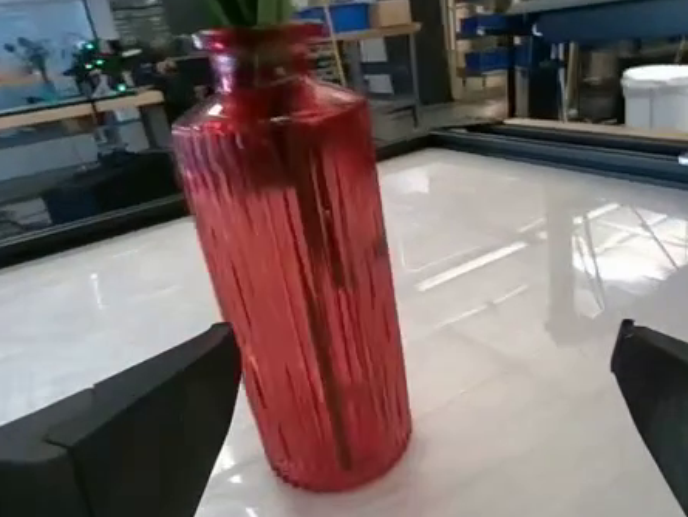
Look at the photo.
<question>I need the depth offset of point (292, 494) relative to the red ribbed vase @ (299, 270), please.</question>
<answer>3.0 cm.</answer>
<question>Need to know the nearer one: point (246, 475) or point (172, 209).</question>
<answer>Point (246, 475).</answer>
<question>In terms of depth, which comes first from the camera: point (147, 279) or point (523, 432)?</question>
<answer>Point (523, 432).</answer>
